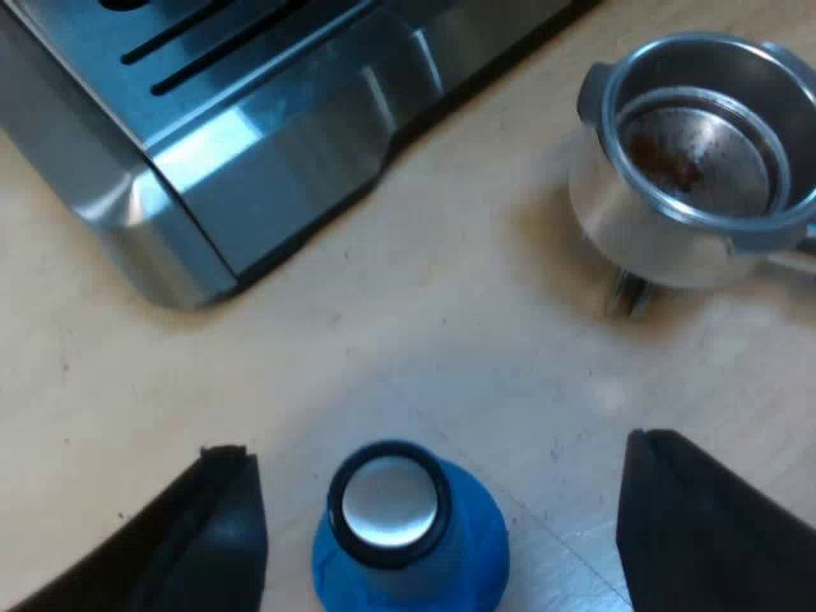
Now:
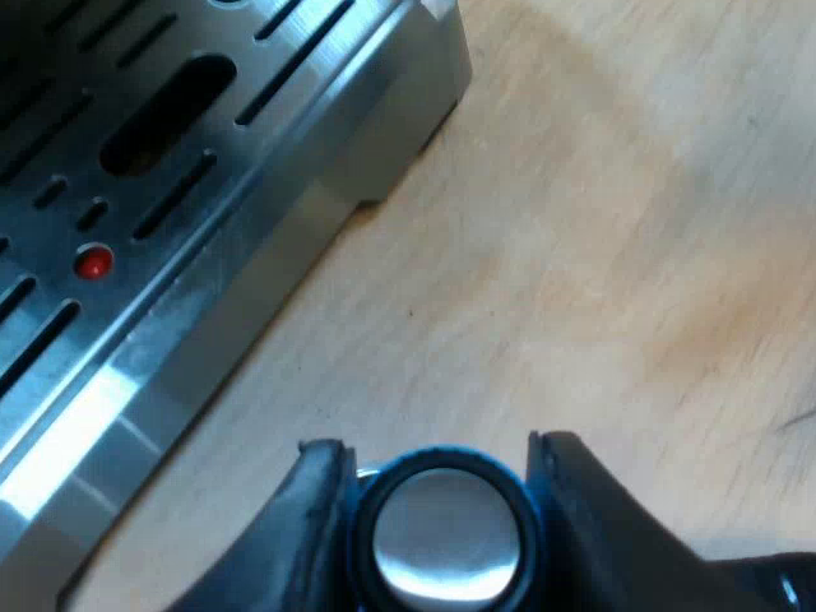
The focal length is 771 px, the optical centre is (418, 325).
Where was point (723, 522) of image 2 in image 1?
out of view
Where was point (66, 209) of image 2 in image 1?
out of view
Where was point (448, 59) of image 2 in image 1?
out of view
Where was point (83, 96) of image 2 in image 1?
out of view
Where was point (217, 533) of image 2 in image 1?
[511, 157]
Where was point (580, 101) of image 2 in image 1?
out of view
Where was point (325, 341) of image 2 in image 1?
[639, 33]
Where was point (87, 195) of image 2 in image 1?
out of view
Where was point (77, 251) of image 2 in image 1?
out of view
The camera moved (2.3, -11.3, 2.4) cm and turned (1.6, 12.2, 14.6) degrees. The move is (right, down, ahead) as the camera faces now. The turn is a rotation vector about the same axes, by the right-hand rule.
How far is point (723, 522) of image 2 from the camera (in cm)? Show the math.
Same point in image 1: out of view, so can't triangulate
Depth by eye ≈ 24.4 cm
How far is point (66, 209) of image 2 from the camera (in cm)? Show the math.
Same point in image 1: out of view, so can't triangulate
Depth by eye ≈ 22.5 cm
